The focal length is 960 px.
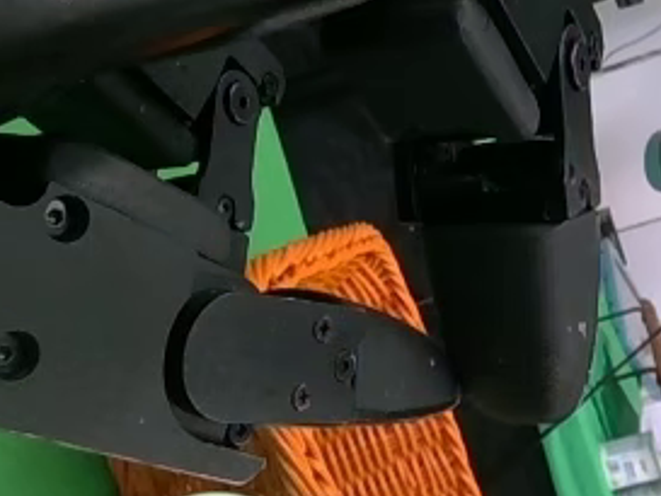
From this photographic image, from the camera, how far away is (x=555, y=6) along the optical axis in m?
0.13

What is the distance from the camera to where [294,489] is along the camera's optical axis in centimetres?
29.1

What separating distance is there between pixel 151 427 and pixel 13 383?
0.058ft

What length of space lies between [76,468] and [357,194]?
0.62 m

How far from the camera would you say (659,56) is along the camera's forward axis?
1888 millimetres

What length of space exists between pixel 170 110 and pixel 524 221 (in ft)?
0.15

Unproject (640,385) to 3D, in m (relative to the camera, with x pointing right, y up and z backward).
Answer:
(0.406, -0.181, -1.214)

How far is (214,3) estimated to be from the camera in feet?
0.24

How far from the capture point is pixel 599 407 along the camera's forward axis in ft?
3.45

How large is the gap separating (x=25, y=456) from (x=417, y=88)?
24.4 centimetres

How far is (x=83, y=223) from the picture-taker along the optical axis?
9.4 cm

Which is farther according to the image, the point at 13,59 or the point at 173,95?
the point at 173,95

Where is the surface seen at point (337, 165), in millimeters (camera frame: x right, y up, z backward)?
(9, 79, -927)

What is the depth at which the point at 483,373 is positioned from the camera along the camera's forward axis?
136 millimetres

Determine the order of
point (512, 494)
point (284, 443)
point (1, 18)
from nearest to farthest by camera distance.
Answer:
point (1, 18) → point (284, 443) → point (512, 494)

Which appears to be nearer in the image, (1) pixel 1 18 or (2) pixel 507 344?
(1) pixel 1 18

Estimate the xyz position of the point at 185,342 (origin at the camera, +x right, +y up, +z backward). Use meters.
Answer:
(-0.015, -0.010, -0.101)

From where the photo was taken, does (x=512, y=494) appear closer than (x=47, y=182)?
No

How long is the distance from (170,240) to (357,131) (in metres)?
0.82

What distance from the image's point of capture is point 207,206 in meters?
0.12

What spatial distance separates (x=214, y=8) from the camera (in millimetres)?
73

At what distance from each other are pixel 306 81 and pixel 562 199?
80.2 cm

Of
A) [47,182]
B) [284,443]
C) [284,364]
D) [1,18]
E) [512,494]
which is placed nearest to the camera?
[1,18]
